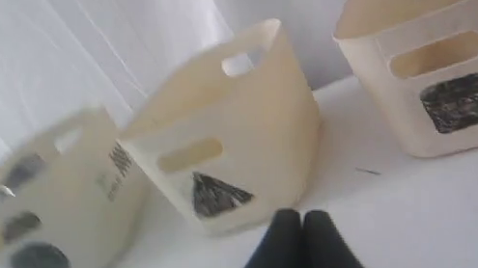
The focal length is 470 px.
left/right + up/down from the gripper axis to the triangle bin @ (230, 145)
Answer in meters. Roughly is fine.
It's 0.07 m left and 0.13 m down.
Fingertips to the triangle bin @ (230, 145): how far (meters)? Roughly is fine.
It measures 0.40 m.
